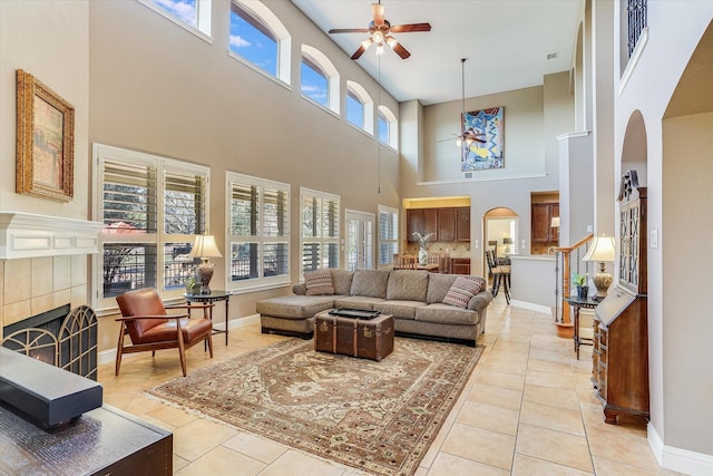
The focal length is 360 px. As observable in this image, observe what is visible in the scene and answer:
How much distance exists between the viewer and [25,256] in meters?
2.13

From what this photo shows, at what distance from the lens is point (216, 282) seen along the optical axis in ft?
16.0

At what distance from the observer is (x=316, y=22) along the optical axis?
6.79m

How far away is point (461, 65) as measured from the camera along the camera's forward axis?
843 centimetres

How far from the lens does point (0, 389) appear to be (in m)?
1.09

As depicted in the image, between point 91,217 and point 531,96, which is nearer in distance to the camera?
point 91,217

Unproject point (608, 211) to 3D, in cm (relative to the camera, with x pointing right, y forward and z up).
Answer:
(345, 497, 37)

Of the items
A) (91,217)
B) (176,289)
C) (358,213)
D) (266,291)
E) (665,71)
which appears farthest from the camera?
(358,213)

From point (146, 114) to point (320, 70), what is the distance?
4333mm

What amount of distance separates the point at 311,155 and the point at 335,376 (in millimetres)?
4463

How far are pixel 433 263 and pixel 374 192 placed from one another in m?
2.31

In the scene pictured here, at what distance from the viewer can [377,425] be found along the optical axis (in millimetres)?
2475

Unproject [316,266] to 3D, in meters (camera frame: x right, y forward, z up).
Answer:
(-0.76, 6.97, -0.56)

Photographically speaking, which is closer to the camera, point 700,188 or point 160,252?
point 700,188

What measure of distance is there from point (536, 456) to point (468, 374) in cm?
130

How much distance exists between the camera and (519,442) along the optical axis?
7.50ft

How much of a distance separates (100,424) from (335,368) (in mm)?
2739

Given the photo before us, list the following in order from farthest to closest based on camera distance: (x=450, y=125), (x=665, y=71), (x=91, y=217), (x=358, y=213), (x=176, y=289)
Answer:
(x=450, y=125), (x=358, y=213), (x=176, y=289), (x=91, y=217), (x=665, y=71)

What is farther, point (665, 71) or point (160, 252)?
point (160, 252)

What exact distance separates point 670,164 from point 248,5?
5804mm

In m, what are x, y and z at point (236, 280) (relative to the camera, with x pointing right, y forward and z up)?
(-1.71, 5.19, -0.60)

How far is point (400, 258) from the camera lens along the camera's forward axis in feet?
29.9

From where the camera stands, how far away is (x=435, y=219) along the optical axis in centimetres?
1061
